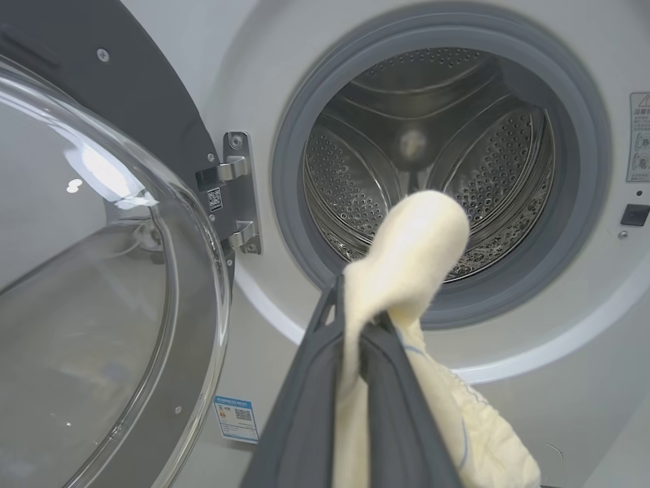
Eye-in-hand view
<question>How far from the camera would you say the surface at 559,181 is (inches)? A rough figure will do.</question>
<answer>approx. 12 inches</answer>
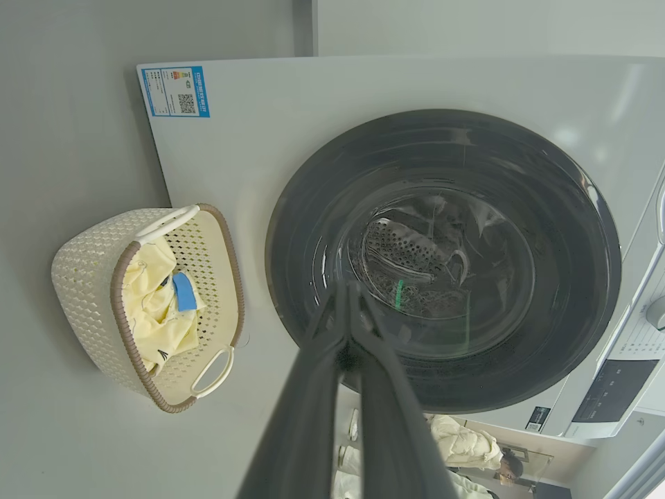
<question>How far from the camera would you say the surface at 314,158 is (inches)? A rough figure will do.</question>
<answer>approx. 17 inches</answer>
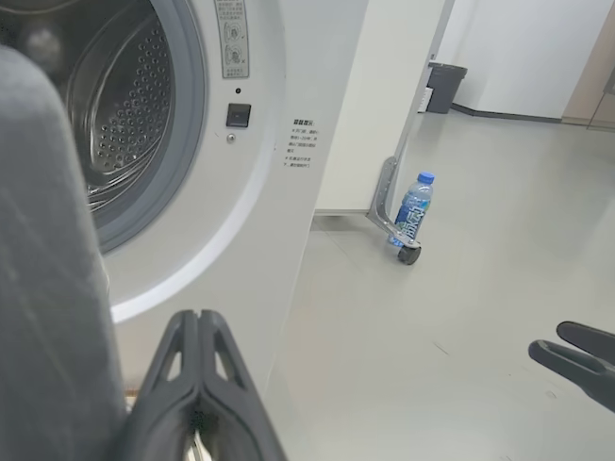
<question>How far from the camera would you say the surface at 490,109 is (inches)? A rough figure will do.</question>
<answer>approx. 136 inches</answer>
